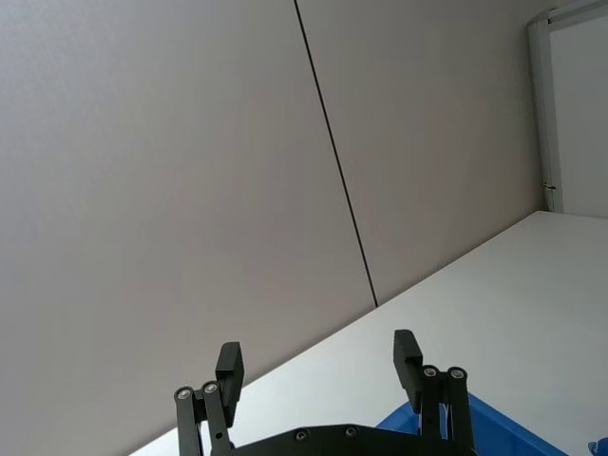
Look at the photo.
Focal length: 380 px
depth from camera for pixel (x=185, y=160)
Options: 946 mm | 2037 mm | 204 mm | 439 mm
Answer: 439 mm
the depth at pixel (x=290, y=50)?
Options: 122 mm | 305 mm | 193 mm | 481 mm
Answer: 481 mm
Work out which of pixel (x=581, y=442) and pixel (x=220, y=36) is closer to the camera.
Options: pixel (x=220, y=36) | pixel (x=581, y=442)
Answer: pixel (x=581, y=442)
